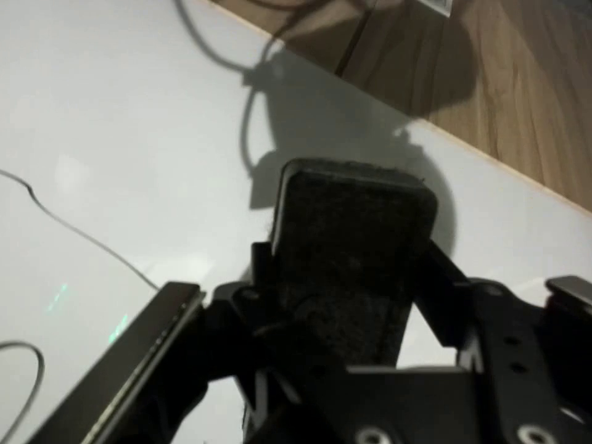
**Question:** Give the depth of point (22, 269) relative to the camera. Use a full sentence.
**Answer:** From the lens, point (22, 269) is about 289 millimeters away.

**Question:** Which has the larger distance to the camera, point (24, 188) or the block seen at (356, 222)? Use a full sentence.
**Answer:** Given point (24, 188) and the block seen at (356, 222), the farther one from the lens is point (24, 188).

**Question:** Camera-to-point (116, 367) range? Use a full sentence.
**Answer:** Point (116, 367) appears at a camera distance of 89 millimeters.

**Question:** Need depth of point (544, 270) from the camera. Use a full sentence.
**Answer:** Point (544, 270) appears at a camera distance of 544 millimeters.

